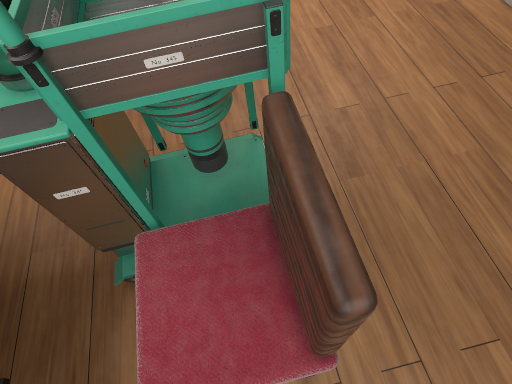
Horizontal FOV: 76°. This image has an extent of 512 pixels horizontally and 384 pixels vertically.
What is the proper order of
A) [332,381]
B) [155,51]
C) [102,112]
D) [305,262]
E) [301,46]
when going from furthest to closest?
[301,46] > [332,381] > [102,112] > [155,51] > [305,262]

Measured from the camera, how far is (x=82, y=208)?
92.2 cm

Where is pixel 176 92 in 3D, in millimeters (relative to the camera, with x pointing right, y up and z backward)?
(-154, 193, -639)

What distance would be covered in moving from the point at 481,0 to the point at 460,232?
5.986 feet

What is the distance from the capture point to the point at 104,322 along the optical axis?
1244mm

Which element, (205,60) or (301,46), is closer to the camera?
(205,60)

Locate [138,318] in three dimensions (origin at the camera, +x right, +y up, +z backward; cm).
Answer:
(-29.0, -31.3, -81.3)

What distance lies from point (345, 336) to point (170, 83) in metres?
0.54

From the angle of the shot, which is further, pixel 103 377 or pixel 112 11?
pixel 103 377

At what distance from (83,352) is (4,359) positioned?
29.4 centimetres

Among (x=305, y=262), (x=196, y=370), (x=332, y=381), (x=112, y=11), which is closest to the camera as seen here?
(x=305, y=262)

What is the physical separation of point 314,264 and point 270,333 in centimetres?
39.9

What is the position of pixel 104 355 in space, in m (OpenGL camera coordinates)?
(-0.544, -0.587, -1.180)

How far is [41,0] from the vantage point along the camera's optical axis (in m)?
0.66

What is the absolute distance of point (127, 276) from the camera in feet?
3.88

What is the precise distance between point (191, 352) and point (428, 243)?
1018mm

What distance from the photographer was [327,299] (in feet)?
1.35

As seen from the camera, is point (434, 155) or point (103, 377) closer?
point (103, 377)

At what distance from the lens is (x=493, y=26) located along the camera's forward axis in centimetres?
204.0

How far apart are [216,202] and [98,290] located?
603 mm

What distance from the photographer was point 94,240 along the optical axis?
1072 millimetres

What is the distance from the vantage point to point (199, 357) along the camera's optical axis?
29.58 inches

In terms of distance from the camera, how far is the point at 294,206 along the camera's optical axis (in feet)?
1.64
